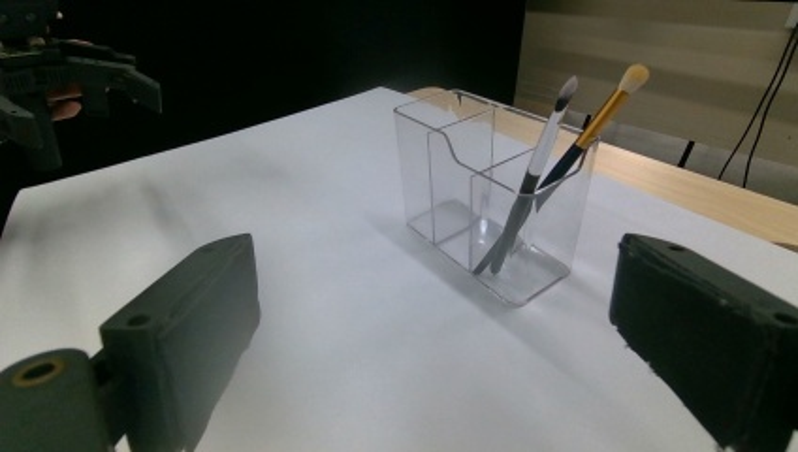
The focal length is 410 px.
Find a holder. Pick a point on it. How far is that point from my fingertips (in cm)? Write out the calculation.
Where the fingertips would meet: pixel (430, 249), depth ≈ 11.2 cm
Holder: pixel (446, 147), depth ≈ 25.0 cm
Forward = object depth - fingertip depth = 25.0 - 11.2 = 13.8 cm
Right of the fingertips ≈ 2.1 cm
Down from the fingertips ≈ -5.4 cm
Distance = sqrt(forward^2 + right^2 + down^2) = sqrt(13.8^2 + 2.1^2 + (-5.4)^2) = 15.0 cm
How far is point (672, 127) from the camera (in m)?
1.29
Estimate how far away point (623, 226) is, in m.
0.31
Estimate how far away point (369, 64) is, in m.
1.06
